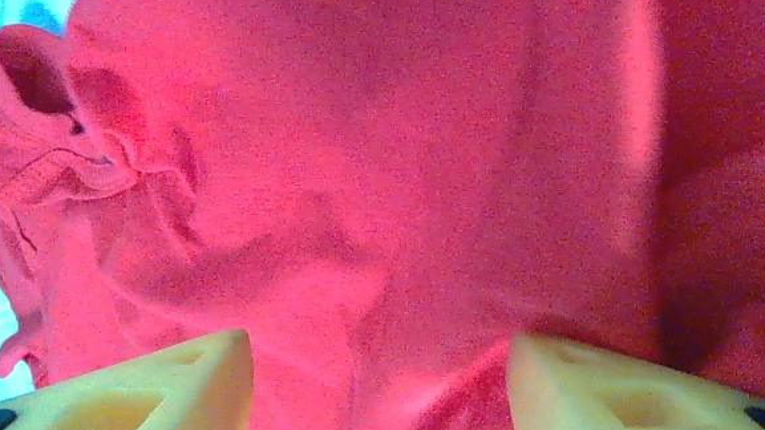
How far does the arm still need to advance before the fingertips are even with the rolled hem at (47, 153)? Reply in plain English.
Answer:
Approximately 14.0 centimeters.
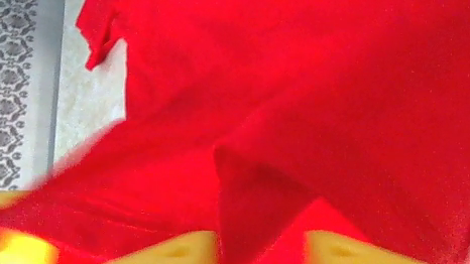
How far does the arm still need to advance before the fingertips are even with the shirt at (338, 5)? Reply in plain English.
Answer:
Approximately 19.0 centimeters.
